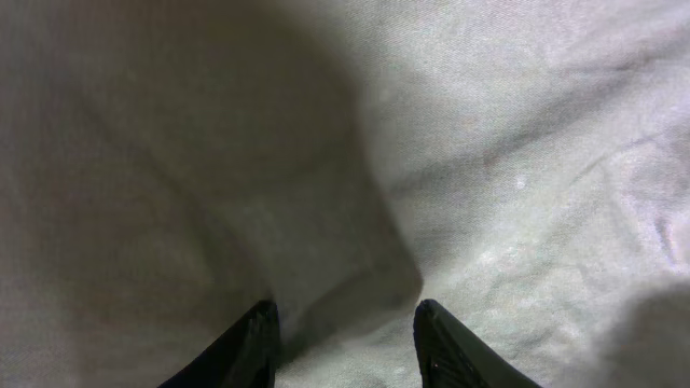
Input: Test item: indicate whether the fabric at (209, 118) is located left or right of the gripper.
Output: left
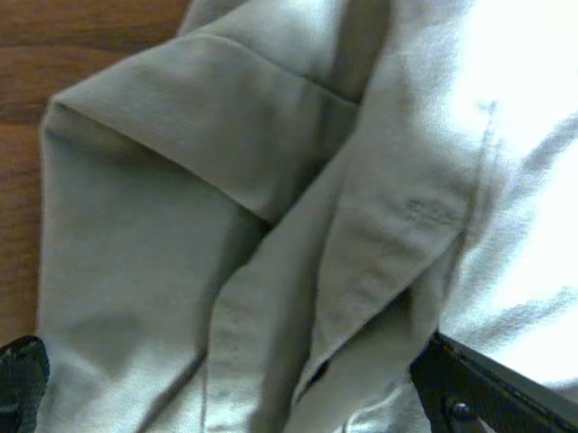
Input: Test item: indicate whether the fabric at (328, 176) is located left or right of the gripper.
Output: right
